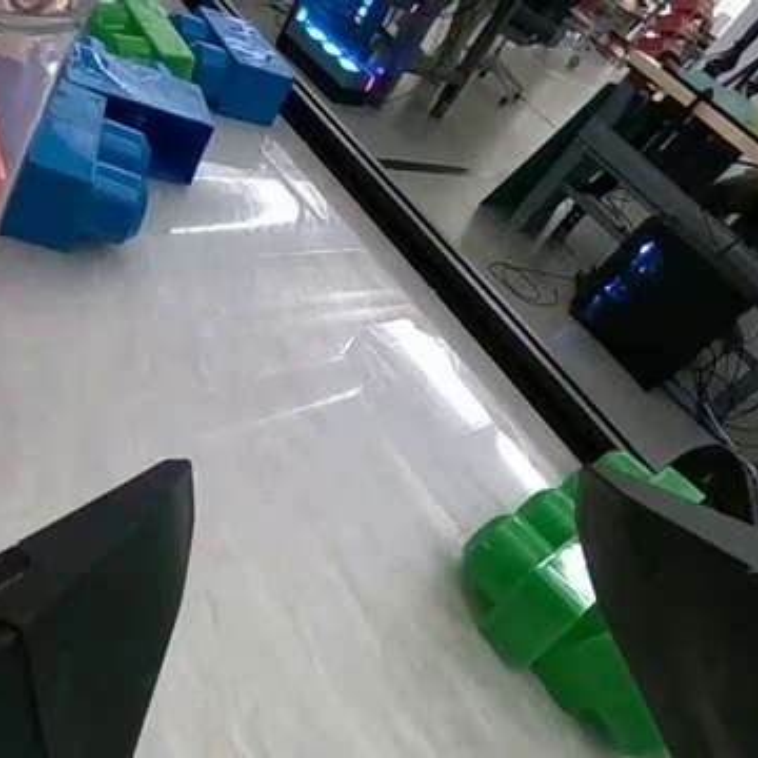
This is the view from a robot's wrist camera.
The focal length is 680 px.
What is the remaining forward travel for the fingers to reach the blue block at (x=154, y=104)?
About 21.1 cm
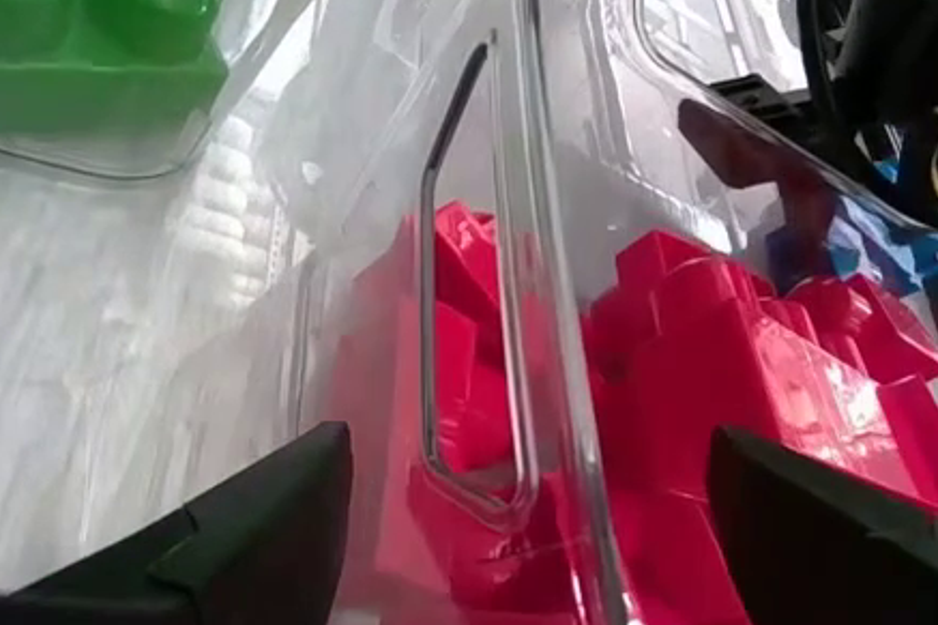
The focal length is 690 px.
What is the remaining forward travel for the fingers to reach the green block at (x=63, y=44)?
About 6.5 cm
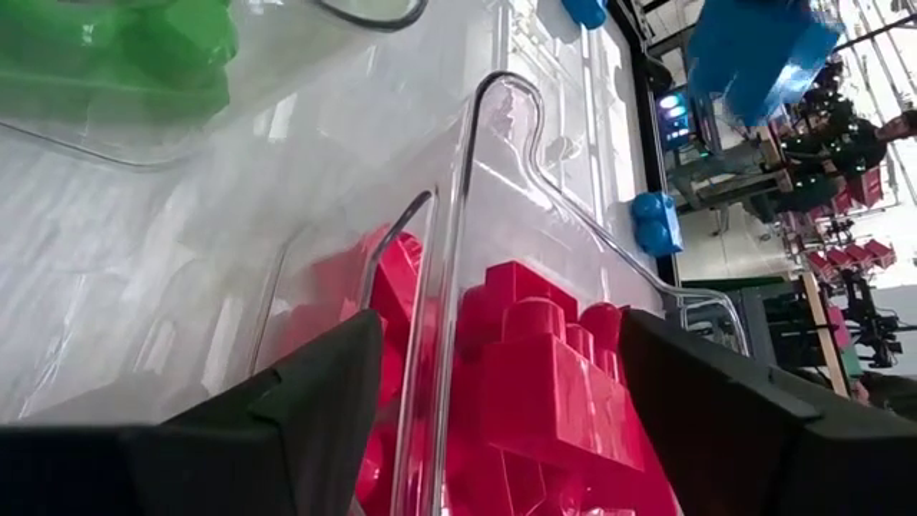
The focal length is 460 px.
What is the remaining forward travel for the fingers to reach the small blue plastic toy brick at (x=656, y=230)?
About 37.6 cm
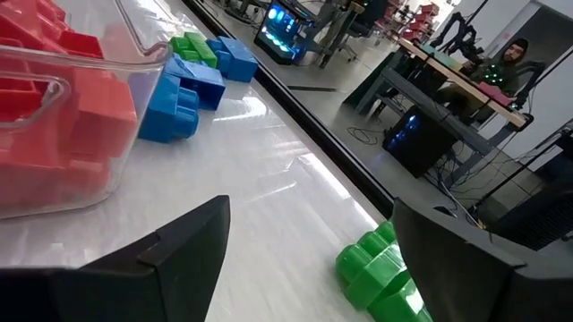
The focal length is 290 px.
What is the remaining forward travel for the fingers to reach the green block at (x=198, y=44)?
About 28.9 cm
